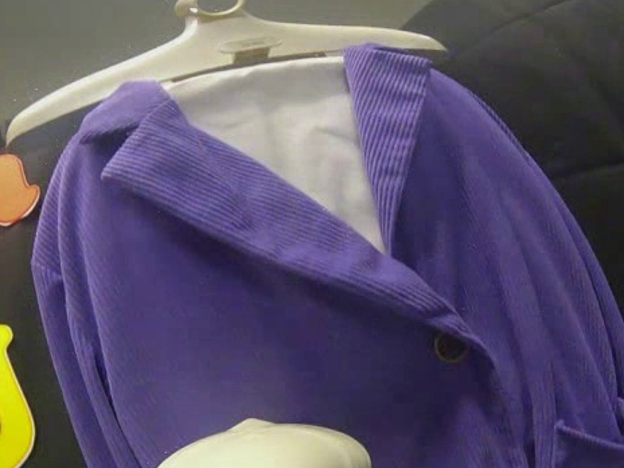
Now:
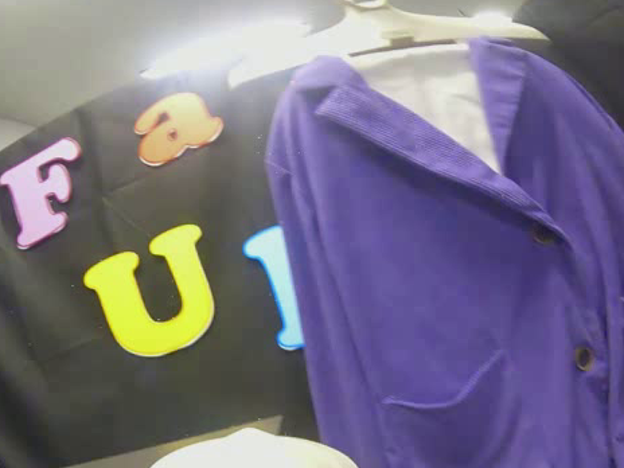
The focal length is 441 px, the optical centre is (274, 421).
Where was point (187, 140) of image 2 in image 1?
[0, 216]
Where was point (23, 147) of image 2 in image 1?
out of view
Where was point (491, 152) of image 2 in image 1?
[373, 218]
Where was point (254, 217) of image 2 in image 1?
hidden
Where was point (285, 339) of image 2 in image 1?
hidden
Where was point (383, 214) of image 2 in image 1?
[204, 339]
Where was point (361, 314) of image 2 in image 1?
out of view
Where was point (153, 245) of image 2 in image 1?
out of view
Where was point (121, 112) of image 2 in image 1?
out of view
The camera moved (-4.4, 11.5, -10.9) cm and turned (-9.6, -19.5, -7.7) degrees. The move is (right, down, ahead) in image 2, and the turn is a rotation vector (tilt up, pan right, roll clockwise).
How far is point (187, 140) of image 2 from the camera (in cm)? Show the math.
Match in image 1: (0, 216)
Lens distortion: too large to triangulate
Estimated depth: about 84.8 cm
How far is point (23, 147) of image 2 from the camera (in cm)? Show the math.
Match in image 1: out of view, so can't triangulate
Estimated depth: about 84.7 cm
